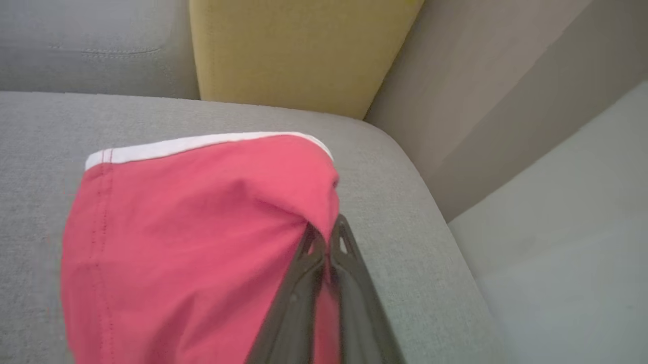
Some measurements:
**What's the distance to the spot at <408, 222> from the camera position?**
roughly 280 millimeters

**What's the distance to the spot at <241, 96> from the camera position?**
roughly 385 millimeters

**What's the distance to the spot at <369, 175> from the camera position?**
roughly 307 millimeters

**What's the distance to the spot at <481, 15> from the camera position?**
roughly 309 millimeters

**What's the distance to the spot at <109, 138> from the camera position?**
roughly 225 millimeters

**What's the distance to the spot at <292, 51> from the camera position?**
roughly 335 millimeters

